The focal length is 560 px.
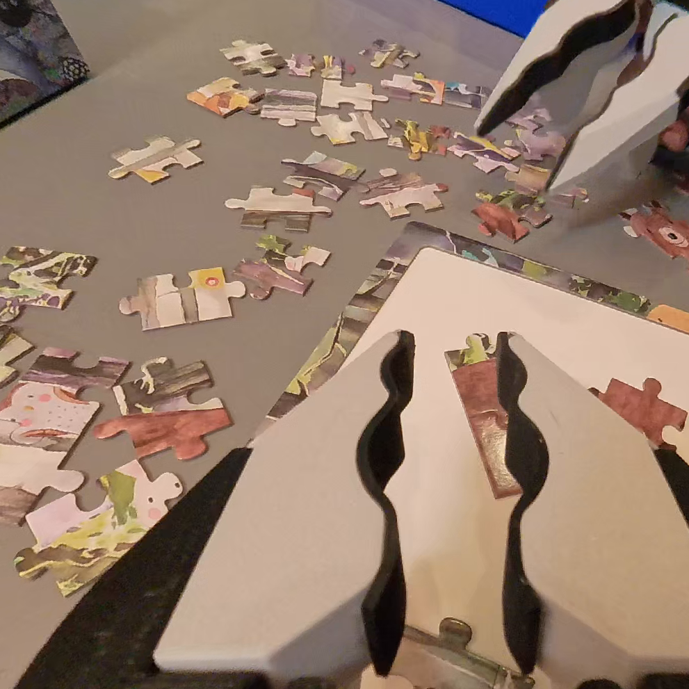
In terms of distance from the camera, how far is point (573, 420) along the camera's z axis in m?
0.094

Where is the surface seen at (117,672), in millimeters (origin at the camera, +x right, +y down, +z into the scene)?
(-24, 37, 66)

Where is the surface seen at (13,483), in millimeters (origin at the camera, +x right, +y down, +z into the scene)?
(-101, 46, 202)

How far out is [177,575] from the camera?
7.7 centimetres

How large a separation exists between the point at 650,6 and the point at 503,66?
0.140 m

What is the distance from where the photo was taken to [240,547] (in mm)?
79

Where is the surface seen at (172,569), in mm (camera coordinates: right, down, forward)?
(-22, 30, 78)

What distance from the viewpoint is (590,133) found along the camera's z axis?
9.35 inches

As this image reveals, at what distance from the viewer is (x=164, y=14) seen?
1.455ft

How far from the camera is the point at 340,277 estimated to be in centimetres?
26.6

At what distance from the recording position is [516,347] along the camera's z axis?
121 millimetres

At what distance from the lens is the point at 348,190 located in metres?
0.311

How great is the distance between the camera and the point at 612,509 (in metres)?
0.075
